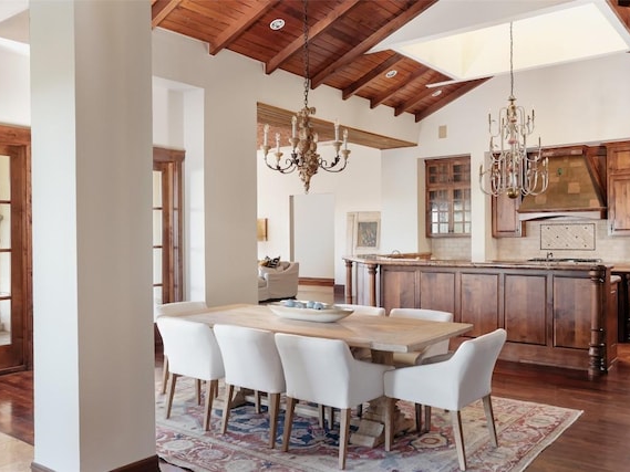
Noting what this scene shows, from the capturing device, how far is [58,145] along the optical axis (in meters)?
2.84

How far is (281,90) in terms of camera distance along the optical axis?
23.1ft

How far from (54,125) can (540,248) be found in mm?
8477

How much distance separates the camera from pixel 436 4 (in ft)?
21.0

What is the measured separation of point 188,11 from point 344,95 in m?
3.08

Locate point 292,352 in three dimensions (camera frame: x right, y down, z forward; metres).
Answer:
(-0.12, 0.66, 3.24)

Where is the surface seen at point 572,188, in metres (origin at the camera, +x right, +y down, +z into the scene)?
(4.04, -0.75, 8.90)

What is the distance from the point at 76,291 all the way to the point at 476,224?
26.0 feet

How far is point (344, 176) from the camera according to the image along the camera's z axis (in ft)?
42.4

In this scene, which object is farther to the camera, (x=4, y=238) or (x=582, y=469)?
(x=4, y=238)

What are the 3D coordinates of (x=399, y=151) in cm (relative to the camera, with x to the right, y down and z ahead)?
(154, -154, 1042)

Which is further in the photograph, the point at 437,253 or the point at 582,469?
the point at 437,253

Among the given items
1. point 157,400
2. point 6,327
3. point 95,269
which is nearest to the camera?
point 95,269

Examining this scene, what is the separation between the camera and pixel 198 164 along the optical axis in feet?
20.0

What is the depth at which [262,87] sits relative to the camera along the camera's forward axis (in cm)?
675

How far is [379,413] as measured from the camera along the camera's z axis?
11.9ft

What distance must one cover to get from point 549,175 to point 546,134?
0.68m

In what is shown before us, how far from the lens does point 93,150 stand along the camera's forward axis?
283 cm

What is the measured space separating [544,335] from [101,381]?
4.26 meters

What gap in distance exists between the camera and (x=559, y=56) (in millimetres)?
7491

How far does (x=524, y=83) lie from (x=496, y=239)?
2.65 m

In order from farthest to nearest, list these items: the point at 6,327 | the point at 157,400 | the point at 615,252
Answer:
the point at 615,252
the point at 6,327
the point at 157,400

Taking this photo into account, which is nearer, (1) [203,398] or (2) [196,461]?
(2) [196,461]
